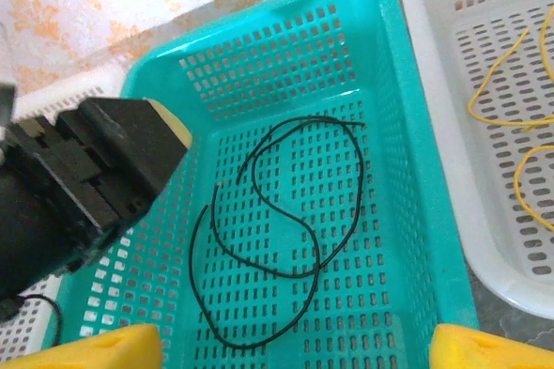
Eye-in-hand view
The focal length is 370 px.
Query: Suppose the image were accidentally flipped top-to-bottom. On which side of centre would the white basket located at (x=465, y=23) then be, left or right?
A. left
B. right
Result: B
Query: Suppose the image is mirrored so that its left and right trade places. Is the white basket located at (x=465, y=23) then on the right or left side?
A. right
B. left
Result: B
